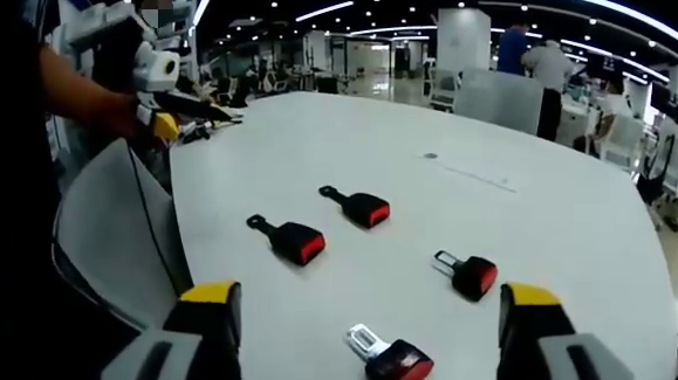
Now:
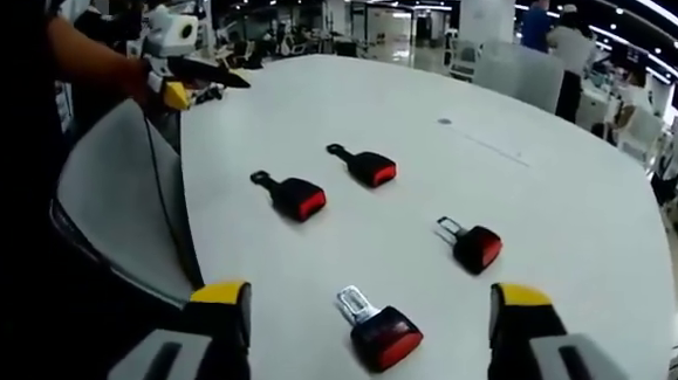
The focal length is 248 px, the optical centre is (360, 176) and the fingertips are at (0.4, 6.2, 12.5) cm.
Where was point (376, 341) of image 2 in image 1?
[390, 373]
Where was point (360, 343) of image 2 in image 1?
[374, 376]
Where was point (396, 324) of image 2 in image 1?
[407, 355]
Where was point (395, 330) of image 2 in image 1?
[406, 361]
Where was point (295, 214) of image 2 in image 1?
[296, 259]
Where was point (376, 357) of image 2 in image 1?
out of view
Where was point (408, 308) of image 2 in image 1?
[415, 338]
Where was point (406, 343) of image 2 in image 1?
[419, 371]
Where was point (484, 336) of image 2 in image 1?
[492, 346]
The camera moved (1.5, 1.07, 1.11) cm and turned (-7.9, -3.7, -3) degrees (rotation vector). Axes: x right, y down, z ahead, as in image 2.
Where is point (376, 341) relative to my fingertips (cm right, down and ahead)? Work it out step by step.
In image 1: (390, 373)
Lens distortion: too large to triangulate
Depth ≈ 16.4 cm
Right of the camera ≈ 1.3 cm
Down from the camera ≈ 13.0 cm
Offset = (right, down, depth) - fingertips = (1.3, 13.0, 16.4) - (0.4, 6.2, 12.5) = (0.9, 6.8, 3.9) cm
Between the fingers? no
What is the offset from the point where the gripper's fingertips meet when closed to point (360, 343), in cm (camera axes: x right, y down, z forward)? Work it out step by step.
In image 1: (374, 376)
Lens distortion: too large to triangulate
Depth ≈ 17.0 cm
Right of the camera ≈ 0.0 cm
Down from the camera ≈ 13.7 cm
Offset = (right, down, depth) - fingertips = (0.0, 13.7, 17.0) - (0.4, 6.2, 12.5) = (-0.4, 7.5, 4.5) cm
Between the fingers? no
